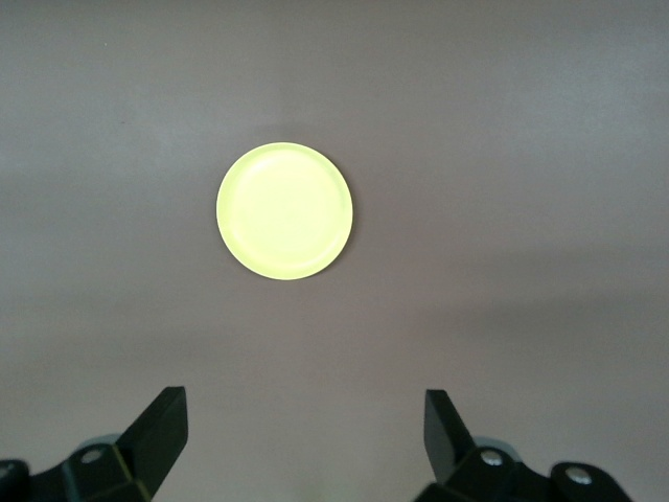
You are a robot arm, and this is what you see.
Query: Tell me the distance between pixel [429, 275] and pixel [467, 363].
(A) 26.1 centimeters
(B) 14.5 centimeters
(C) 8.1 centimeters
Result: B
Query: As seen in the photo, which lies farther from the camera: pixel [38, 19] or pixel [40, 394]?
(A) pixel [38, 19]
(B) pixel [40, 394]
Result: B
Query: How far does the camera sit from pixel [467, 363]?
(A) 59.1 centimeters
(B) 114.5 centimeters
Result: A
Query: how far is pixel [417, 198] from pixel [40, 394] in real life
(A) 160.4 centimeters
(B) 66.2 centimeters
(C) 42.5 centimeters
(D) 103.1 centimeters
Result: B
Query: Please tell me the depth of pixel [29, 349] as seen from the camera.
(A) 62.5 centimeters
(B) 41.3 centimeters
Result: A
